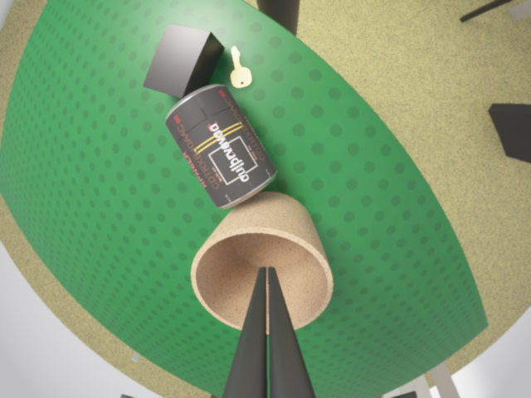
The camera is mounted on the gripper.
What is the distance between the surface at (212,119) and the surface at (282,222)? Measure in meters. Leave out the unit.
0.106

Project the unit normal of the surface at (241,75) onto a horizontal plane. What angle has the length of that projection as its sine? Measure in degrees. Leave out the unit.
0

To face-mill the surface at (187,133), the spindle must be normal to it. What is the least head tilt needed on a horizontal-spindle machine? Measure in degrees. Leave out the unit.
76

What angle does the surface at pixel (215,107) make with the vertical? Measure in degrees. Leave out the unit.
51

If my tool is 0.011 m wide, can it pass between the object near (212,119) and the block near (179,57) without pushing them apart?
No.

